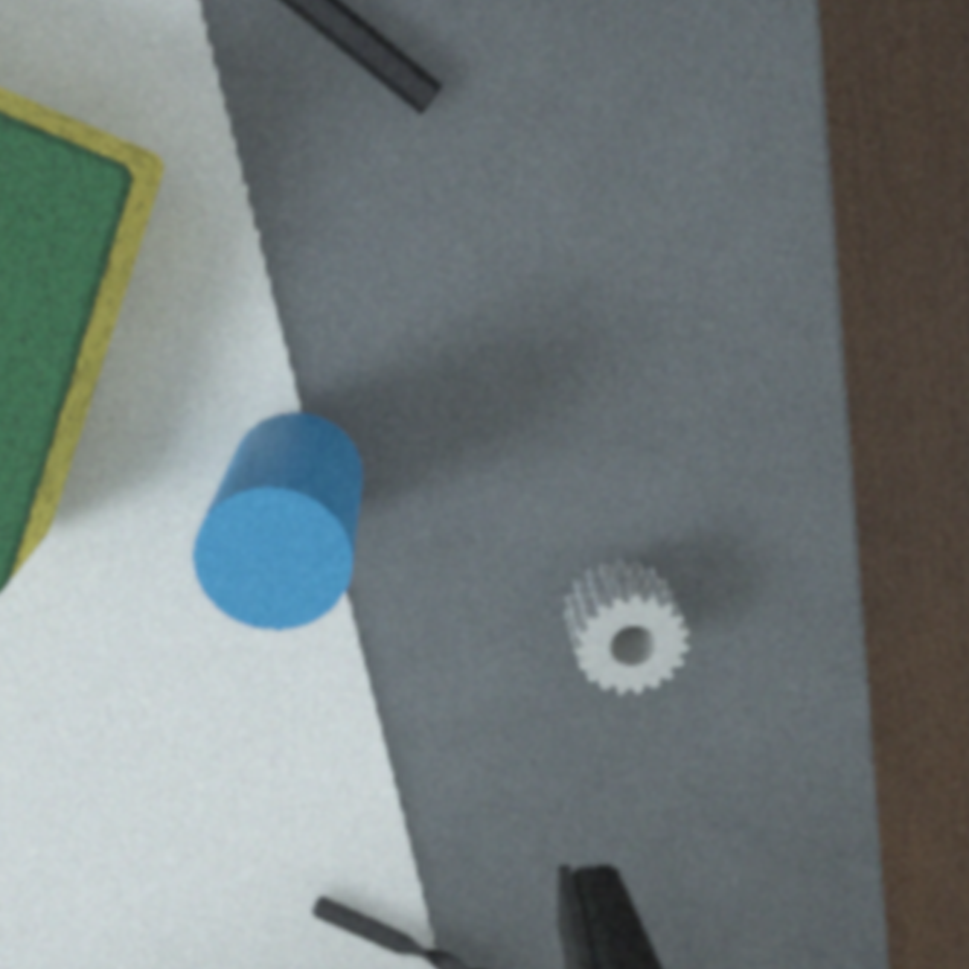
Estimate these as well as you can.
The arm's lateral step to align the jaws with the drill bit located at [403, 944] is 1.9 centimetres to the right.
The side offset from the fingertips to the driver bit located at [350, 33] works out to 1.1 centimetres to the right.
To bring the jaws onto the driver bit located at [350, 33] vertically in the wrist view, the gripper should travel 11.2 centimetres up.
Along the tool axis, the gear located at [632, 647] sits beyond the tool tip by 13.2 centimetres.
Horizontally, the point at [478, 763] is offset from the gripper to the right.
